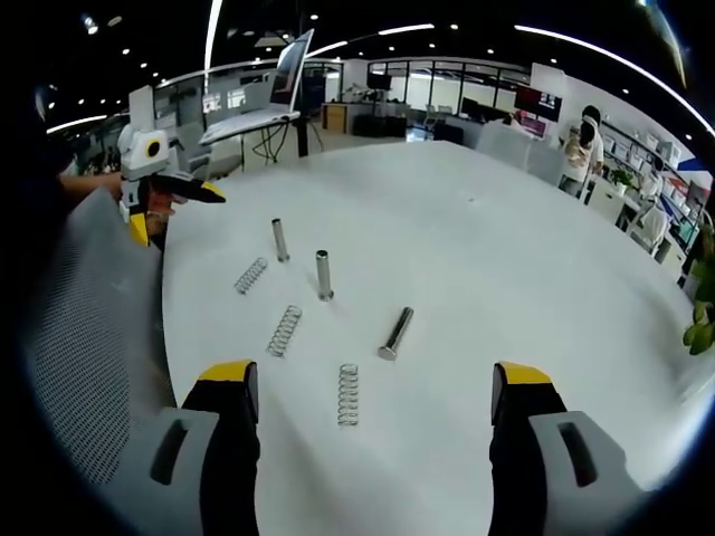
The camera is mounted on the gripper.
nearest pick (the surface at [225, 228], the surface at [397, 333]) ... The surface at [397, 333].
the surface at [181, 375] depth value ... 16.1 cm.
farther from camera (the surface at [472, 135] vs the surface at [465, 154]) ... The surface at [472, 135].
lens-to-surface at [402, 180] distance ... 54.4 cm.
